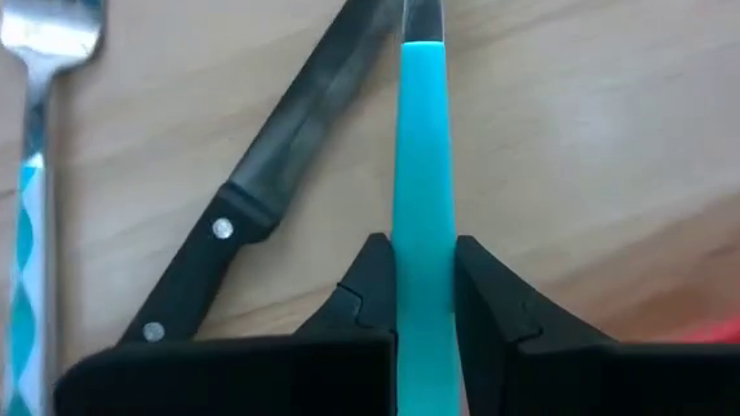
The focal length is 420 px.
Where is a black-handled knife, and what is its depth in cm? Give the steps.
Position in the image: (260, 184)
Opposite edges: (253, 140), (303, 174)
Span in the image = sqrt((303 - 253)**2 + (174 - 140)**2) = 60 px
True span ~ 1.8 cm
Distance from the camera = focal length * true span / span in the image = 420 * 1.8 / 60 = 12.6 cm
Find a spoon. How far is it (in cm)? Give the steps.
Position in the image: (420, 172)
Opposite edges: (394, 184), (452, 182)
Span in the image = sqrt((452 - 394)**2 + (184 - 182)**2) = 58 px
True span ~ 1.3 cm
Distance from the camera = focal length * true span / span in the image = 420 * 1.3 / 58 = 9.4 cm
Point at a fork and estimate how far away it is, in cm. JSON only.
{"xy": [39, 67], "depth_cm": 12.4}
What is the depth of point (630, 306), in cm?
13.8
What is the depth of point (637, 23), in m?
0.125
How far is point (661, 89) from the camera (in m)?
0.128
